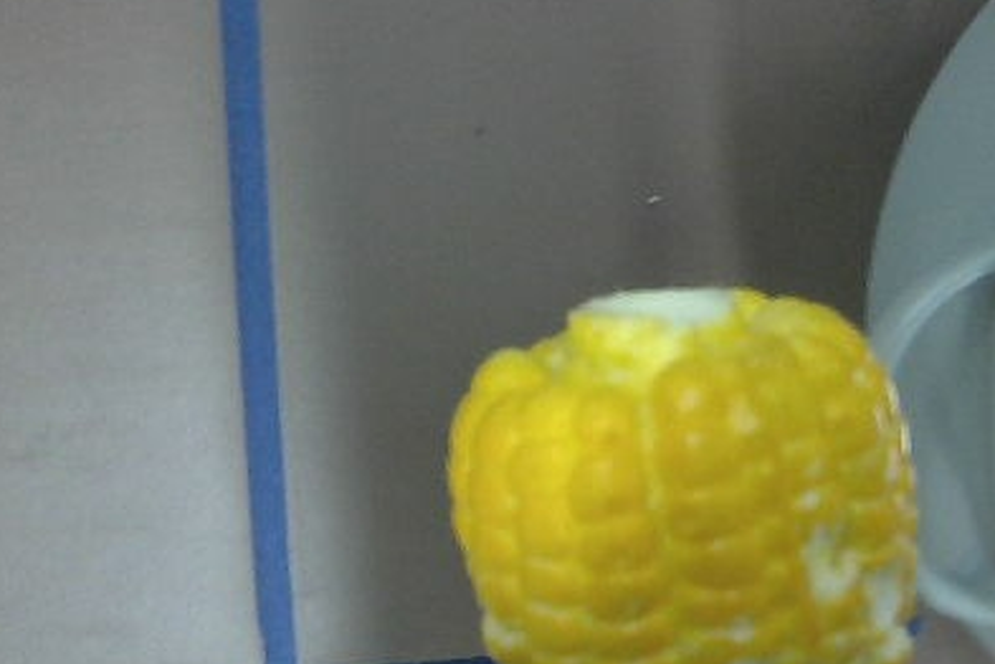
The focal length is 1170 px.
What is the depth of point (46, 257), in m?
0.33
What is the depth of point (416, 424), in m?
0.34
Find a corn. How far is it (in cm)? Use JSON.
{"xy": [692, 543], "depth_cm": 11.5}
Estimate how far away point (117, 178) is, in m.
0.33
